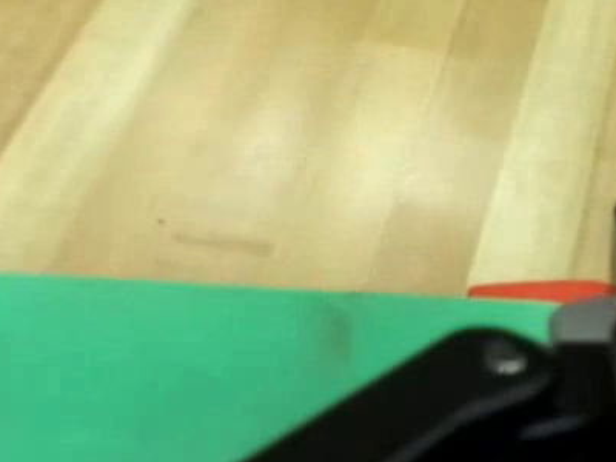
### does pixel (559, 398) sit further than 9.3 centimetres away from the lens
Yes.

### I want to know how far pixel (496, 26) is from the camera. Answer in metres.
The camera is 0.372 metres from pixel (496, 26).

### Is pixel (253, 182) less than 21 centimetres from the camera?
No.

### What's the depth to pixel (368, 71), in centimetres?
The depth is 36.1 centimetres.

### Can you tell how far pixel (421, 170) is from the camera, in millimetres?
Roughly 340 millimetres from the viewpoint.

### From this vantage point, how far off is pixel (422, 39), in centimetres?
Estimated at 36.9 centimetres.

